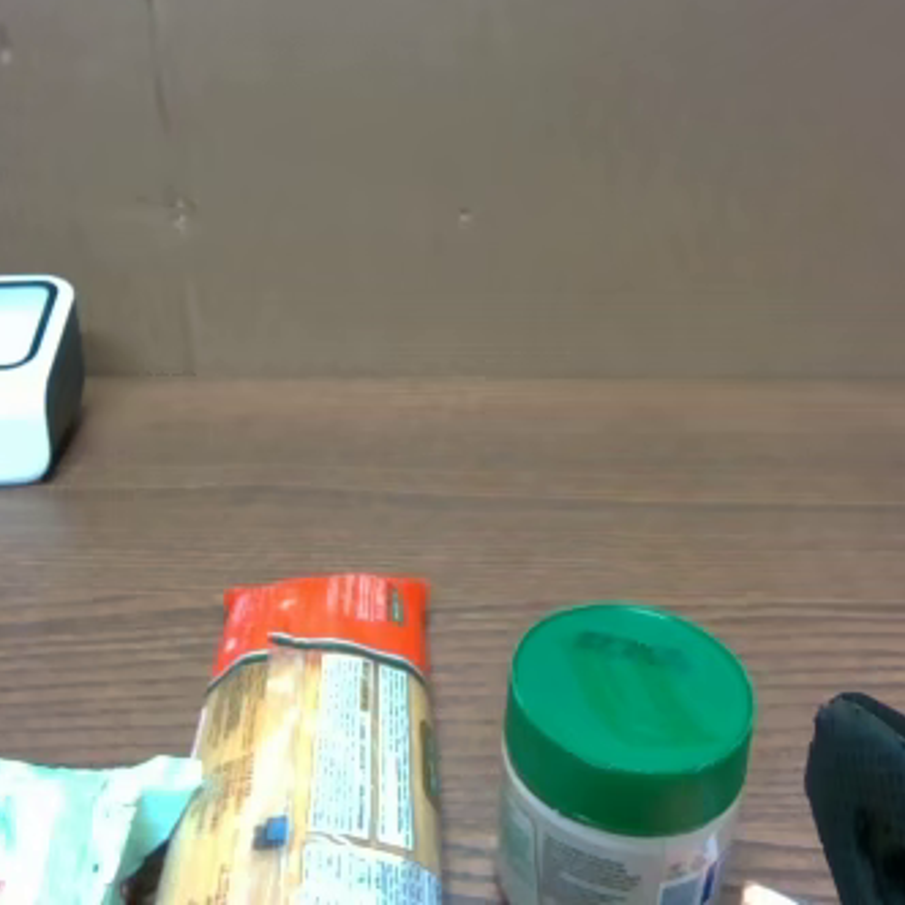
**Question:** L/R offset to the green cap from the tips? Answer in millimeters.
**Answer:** Estimate: 63mm to the right.

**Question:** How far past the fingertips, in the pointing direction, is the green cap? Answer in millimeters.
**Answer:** Close to 110mm.

